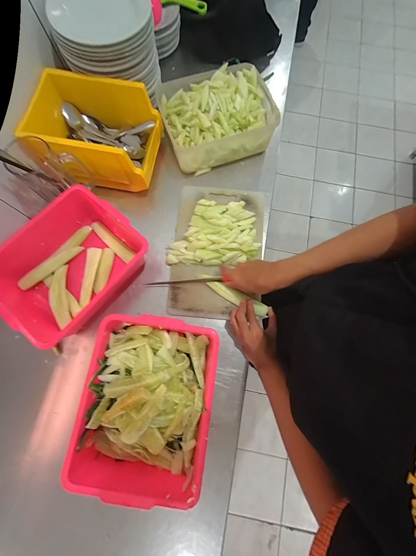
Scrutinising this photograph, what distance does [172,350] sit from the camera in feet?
1.469

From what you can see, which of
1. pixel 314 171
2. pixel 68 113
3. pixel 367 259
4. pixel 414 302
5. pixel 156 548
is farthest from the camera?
pixel 314 171

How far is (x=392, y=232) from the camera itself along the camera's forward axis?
1.125 feet

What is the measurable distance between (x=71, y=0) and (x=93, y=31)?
2.02 inches

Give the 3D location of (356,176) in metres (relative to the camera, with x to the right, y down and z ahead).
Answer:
(1.156, -0.786, 1.709)

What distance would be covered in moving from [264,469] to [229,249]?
1353 millimetres

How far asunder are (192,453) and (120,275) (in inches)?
15.99

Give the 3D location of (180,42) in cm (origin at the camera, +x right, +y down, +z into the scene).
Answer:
(-9.2, -79.9, 74.6)

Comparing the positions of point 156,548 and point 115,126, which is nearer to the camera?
point 156,548

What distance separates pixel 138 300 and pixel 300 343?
37.7 centimetres

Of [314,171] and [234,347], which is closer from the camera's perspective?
[234,347]

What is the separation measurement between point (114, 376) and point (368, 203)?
200.6 centimetres

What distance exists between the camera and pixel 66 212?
537 millimetres

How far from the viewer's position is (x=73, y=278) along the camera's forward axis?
1.771 feet

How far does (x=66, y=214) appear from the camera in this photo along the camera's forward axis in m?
0.541

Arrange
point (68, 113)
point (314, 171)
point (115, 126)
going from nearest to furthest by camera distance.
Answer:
point (68, 113) < point (115, 126) < point (314, 171)

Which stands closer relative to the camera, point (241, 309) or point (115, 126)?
point (241, 309)

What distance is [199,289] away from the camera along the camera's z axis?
53.7 centimetres

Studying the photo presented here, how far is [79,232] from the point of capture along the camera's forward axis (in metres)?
0.567

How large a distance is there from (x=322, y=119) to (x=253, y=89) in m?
1.693

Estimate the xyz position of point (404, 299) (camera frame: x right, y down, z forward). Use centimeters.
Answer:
(20.1, 2.2, 22.5)

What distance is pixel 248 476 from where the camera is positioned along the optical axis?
4.002 feet

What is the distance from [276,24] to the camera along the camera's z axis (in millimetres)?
699
